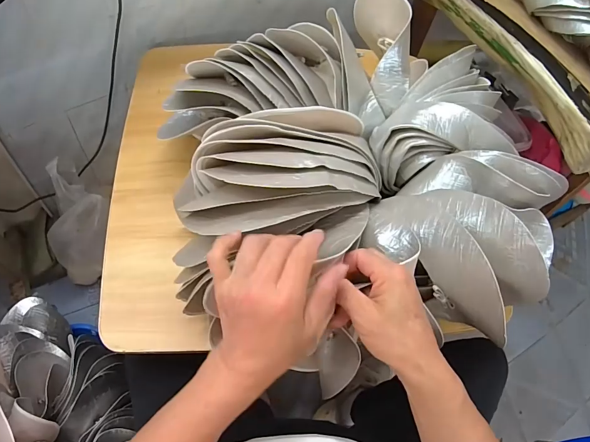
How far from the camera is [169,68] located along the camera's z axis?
0.624m

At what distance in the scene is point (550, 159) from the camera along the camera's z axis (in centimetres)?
104.0

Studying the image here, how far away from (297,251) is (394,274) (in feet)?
0.263

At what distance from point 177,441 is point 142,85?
1.911 ft

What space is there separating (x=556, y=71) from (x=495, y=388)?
520 millimetres

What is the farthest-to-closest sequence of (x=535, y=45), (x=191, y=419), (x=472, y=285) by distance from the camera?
(x=535, y=45)
(x=472, y=285)
(x=191, y=419)

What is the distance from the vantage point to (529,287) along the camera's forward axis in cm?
32.9

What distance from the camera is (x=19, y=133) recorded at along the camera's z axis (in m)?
0.696

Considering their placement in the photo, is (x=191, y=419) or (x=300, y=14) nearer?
(x=191, y=419)

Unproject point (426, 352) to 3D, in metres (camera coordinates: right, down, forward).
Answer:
(0.102, 0.098, 0.272)

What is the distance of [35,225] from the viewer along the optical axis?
2.864 feet

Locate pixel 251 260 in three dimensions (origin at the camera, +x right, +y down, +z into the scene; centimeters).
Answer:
(-3.3, 3.0, 28.8)

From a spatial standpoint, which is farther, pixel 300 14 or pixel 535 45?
pixel 300 14

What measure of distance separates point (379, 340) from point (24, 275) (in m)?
0.958

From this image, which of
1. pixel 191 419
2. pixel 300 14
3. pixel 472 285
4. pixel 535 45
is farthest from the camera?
pixel 300 14

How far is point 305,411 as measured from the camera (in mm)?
835

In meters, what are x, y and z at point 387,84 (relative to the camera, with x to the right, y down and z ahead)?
(0.130, -0.193, 0.506)

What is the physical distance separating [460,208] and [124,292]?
411mm

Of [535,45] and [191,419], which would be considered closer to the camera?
[191,419]

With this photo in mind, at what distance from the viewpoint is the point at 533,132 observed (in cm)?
105.5

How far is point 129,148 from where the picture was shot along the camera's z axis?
55.1 cm

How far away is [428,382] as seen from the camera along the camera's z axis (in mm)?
270

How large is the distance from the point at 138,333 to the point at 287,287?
0.267 meters
